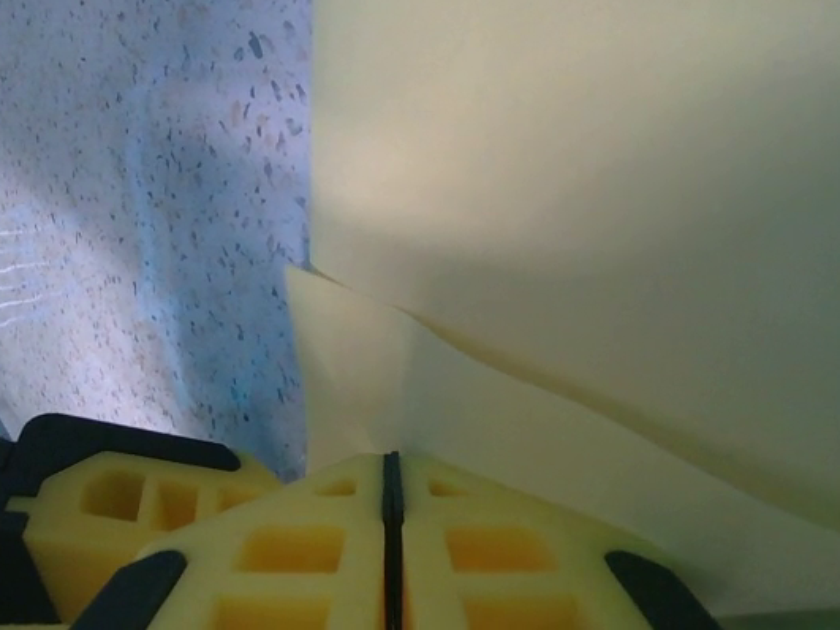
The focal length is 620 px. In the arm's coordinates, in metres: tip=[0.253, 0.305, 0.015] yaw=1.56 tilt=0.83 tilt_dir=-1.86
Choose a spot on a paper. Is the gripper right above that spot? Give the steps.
Paper: pixel (386, 385)
Where the gripper would land: (428, 466)
Error right in the picture: about -0.007 m
Error up in the picture: about 0.013 m
Picture right, in the arm's axes = (cos(yaw), sin(yaw)) = (cos(1.56), sin(1.56)) = (0.011, 1.000)
Picture up, in the arm's axes = (-sin(yaw), cos(yaw)) = (-1.000, 0.011)
Move = error right * picture right + error up * picture up = -0.007 * (0.011, 1.000) + 0.013 * (-1.000, 0.011) = (-0.013, -0.007) m
Target = tip + move = (0.253, 0.305) + (-0.013, -0.007) = (0.240, 0.298) m
Length of the move = sqrt((-0.013)^2 + (-0.007)^2) = 0.015 m
Lined up (within 0.02 m)? 0.015 < 0.02, so yes
